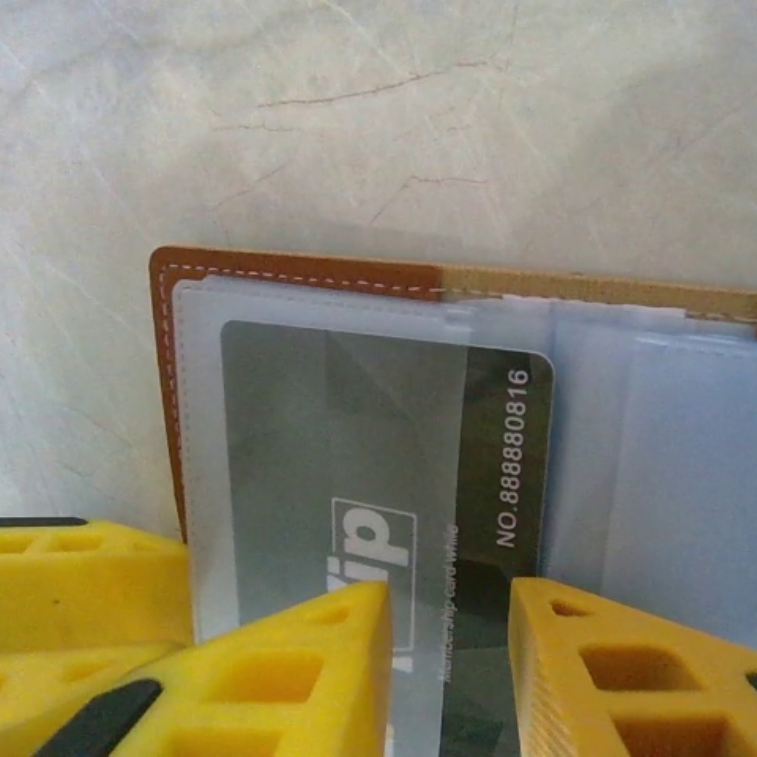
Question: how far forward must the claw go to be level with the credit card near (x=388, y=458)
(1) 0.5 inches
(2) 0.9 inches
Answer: (1)

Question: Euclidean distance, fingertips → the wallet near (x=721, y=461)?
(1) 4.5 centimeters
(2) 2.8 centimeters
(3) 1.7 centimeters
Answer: (1)

